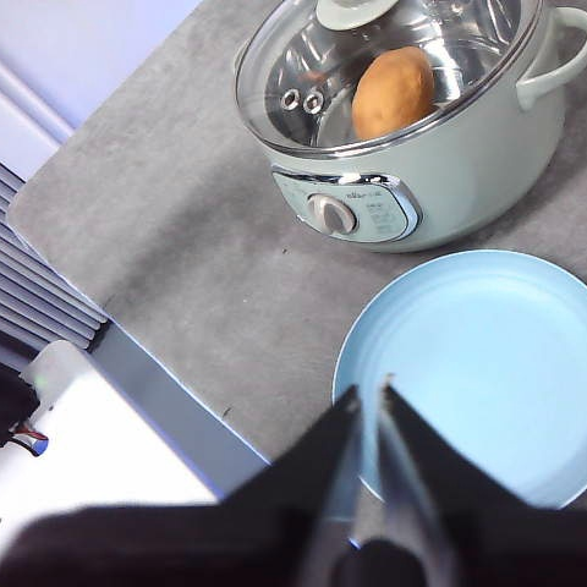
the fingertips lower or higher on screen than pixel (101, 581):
higher
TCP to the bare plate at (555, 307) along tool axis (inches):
9.7
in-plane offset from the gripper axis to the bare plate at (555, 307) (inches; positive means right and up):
[5.2, -3.1]
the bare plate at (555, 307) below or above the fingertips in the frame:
above
